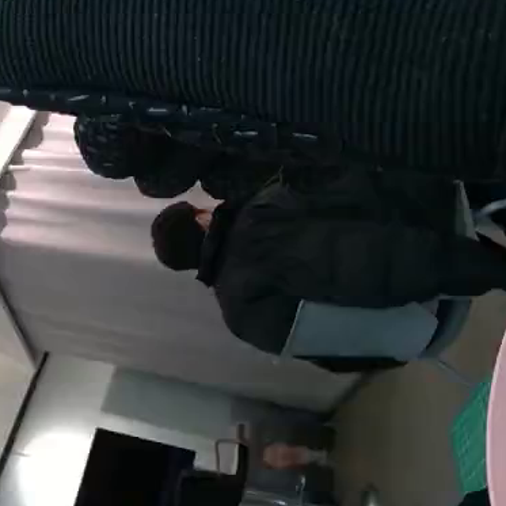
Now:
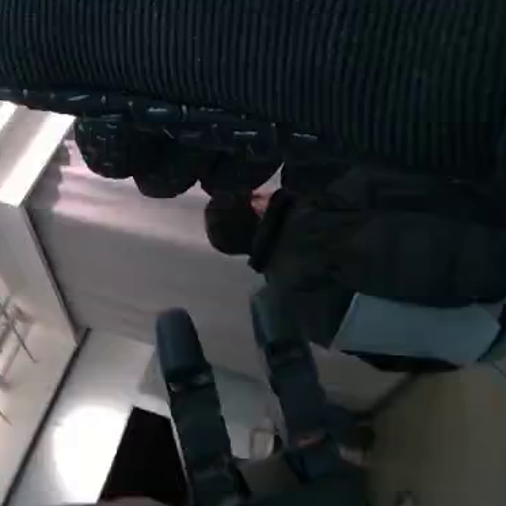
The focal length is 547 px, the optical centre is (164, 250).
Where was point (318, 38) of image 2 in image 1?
on the gripper
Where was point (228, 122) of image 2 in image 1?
on the gripper
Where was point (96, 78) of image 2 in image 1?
on the gripper
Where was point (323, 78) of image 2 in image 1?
on the gripper
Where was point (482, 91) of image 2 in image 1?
on the gripper
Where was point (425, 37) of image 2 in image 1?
on the gripper
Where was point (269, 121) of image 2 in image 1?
on the gripper
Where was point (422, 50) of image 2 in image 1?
on the gripper
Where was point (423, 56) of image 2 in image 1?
on the gripper
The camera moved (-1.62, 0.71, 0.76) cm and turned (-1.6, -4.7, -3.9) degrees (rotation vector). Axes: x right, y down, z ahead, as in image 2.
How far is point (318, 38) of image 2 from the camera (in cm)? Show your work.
Match in image 1: it moves with the camera, so can't triangulate
Depth by eye ≈ 5.8 cm
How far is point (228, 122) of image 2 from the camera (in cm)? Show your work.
Match in image 1: it moves with the camera, so can't triangulate
Depth by eye ≈ 6.8 cm
